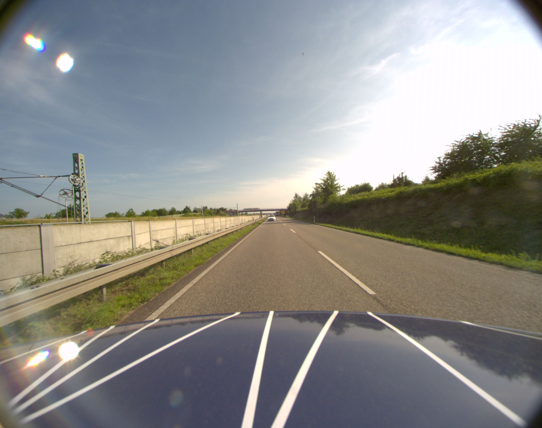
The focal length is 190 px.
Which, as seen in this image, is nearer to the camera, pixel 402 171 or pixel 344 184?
pixel 344 184

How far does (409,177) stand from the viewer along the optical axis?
49.0 metres

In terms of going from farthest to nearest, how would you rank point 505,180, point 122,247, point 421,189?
point 421,189, point 122,247, point 505,180

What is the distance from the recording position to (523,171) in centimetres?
923

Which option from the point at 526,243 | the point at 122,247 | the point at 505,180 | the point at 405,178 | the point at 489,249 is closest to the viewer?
the point at 526,243

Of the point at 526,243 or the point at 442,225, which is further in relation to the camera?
the point at 442,225

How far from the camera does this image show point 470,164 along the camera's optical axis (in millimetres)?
27078

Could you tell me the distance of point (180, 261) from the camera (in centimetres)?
687

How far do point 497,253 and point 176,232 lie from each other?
25.7 metres

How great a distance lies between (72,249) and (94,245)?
46.2 inches

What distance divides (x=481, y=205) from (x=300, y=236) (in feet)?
31.8

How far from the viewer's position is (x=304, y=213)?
6312 centimetres

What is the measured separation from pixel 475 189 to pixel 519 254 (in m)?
6.98

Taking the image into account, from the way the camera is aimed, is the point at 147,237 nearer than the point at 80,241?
No

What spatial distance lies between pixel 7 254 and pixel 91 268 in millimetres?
2585

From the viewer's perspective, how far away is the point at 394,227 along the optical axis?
13958 mm

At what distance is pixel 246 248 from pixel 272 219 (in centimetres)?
3482

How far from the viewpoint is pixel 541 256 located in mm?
5963

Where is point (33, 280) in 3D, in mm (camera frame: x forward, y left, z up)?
(7028, 8799, -2391)

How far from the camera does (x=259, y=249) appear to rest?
9.16 metres

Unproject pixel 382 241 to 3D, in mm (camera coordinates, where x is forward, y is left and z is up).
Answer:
(9940, -5774, -1321)

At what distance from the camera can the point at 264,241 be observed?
471 inches

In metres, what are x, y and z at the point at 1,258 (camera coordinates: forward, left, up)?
(7.30, 10.39, -1.62)
